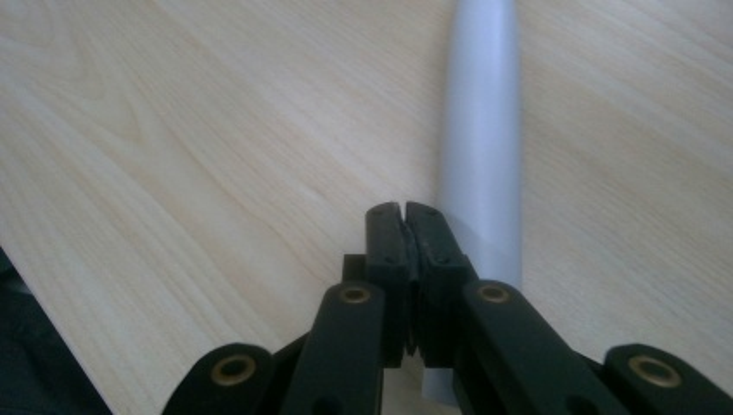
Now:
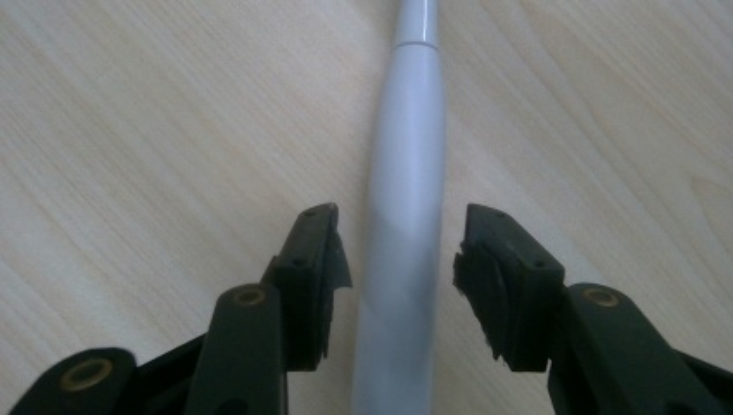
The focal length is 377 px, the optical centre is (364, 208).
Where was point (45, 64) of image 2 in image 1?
[198, 50]
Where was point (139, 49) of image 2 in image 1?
[272, 31]
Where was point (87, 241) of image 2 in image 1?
[220, 183]
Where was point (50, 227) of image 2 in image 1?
[190, 173]
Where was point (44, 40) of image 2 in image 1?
[199, 34]
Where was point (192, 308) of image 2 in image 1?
[318, 241]
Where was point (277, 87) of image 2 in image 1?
[390, 46]
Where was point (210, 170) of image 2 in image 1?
[333, 115]
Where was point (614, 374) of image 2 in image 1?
on the gripper
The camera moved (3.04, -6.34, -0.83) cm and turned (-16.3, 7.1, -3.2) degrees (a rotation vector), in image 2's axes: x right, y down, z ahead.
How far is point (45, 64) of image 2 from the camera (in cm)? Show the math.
Same point in image 1: (198, 50)
Lens distortion: small
Without the rotation = (198, 50) rotated by (16.3, -7.1, 3.2) degrees = (112, -131)
Disparity in y = -131 - 64 = -195 px
Pixels from centre = -131 - 208 = -339 px
Depth = (focal length * move down - pixels from centre * move ahead) / disparity = (377 * (-6.34) - (-339) * (-0.83)) / (-195) = (-2390.18 - 281.37) / (-195) = -2671.55 / (-195) = 13.7 cm
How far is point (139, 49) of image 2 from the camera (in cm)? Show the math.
Same point in image 1: (272, 31)
Lens distortion: small
Without the rotation = (272, 31) rotated by (16.3, -7.1, 3.2) degrees = (211, -146)
Disparity in y = -146 - 49 = -195 px
Pixels from centre = -146 - 208 = -354 px
Depth = (focal length * move down - pixels from centre * move ahead) / disparity = (377 * (-6.34) - (-354) * (-0.83)) / (-195) = (-2390.18 - 293.82) / (-195) = -2684 / (-195) = 13.8 cm
